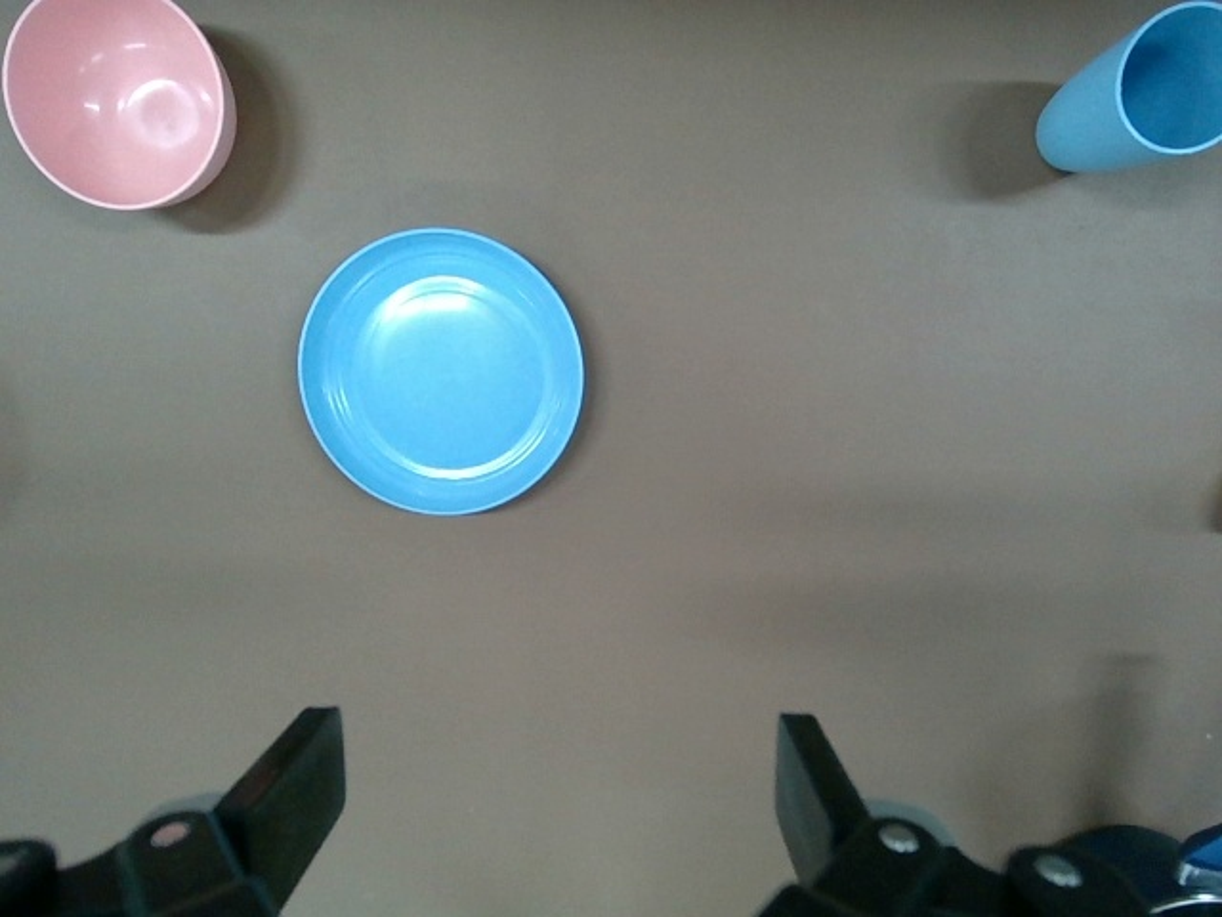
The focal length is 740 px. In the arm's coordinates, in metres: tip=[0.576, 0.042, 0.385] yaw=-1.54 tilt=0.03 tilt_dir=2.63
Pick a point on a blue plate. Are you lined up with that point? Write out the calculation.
Blue plate: pixel (440, 358)
Spot straight below the gripper: (604, 467)
Offset right in the image ≈ -0.118 m
Offset up in the image ≈ 0.083 m
Image right, in the arm's axes = (cos(yaw), sin(yaw)) = (cos(-1.54), sin(-1.54)) = (0.031, -1.000)
Image up, in the arm's axes = (-sin(yaw), cos(yaw)) = (1.000, 0.031)
Move = offset right · image right + offset up · image up = -0.118 · (0.031, -1.000) + 0.083 · (1.000, 0.031) = (0.079, 0.121) m
Target = tip + move = (0.576, 0.042) + (0.079, 0.121) = (0.655, 0.163) m
Length of the move = √(0.079² + 0.121²) = 0.145 m
Lined up (within 0.02 m)? 0.145 ≥ 0.02, so no
